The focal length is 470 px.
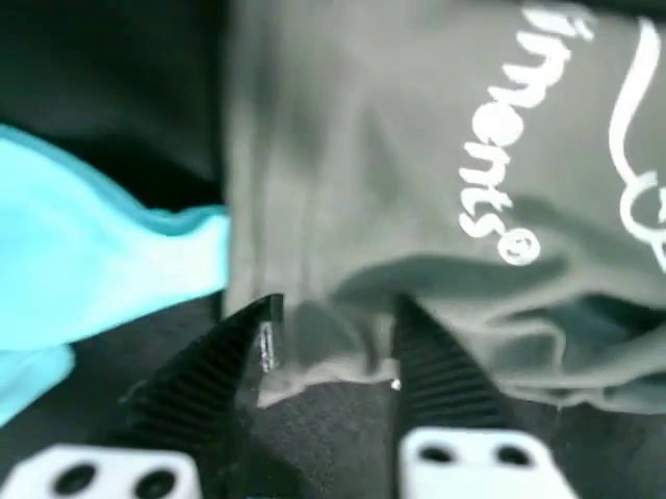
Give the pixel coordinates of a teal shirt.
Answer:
(94, 239)

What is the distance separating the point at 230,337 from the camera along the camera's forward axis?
11.1cm

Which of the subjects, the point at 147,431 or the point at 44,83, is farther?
the point at 44,83

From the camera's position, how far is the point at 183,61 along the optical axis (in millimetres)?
144

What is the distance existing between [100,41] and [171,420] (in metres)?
0.116

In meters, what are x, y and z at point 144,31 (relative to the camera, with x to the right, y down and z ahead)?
(-0.053, -0.063, 0.141)

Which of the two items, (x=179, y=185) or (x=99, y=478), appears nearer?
(x=99, y=478)

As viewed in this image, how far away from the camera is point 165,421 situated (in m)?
0.084

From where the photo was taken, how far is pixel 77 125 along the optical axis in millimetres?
151

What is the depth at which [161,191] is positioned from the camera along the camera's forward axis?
0.157 m

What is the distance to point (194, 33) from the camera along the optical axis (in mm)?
141

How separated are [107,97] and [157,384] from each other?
9.8 centimetres

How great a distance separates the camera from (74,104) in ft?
0.489

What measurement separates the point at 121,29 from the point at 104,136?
0.033 metres

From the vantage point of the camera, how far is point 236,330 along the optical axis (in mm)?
114

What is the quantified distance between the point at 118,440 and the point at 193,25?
0.377ft

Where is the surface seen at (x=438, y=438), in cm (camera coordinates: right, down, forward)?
(1.9, 3.2, 7.8)
